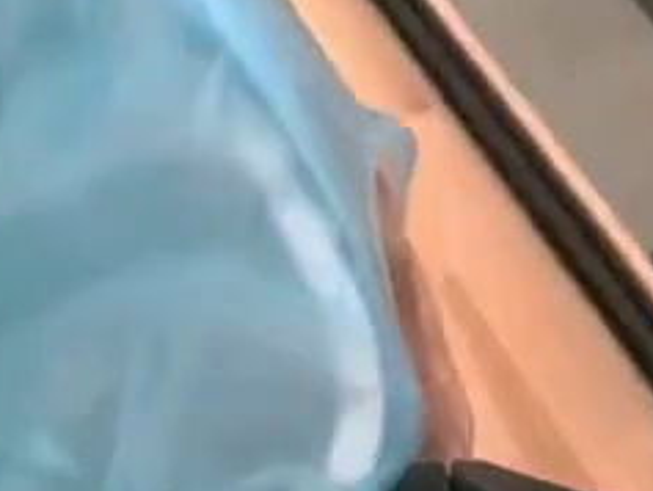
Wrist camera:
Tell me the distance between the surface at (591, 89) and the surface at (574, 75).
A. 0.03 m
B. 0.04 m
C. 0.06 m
B
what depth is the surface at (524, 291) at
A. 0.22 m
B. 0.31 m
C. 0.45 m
C
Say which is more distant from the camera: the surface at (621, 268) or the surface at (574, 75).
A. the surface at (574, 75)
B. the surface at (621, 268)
A
